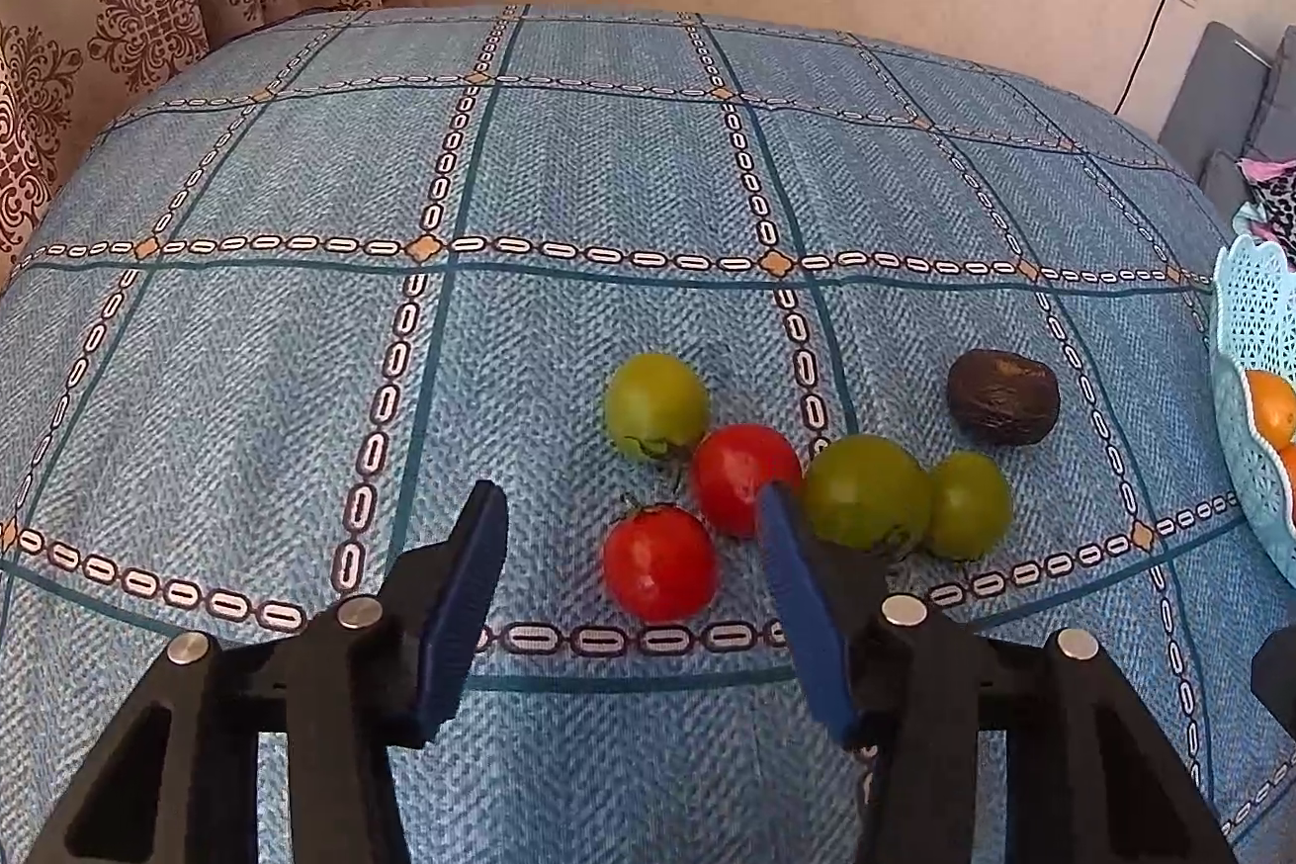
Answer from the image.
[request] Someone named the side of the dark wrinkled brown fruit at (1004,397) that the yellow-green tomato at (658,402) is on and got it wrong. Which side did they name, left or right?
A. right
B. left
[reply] A
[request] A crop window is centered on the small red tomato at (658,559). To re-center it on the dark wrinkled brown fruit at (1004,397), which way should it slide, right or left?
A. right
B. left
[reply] A
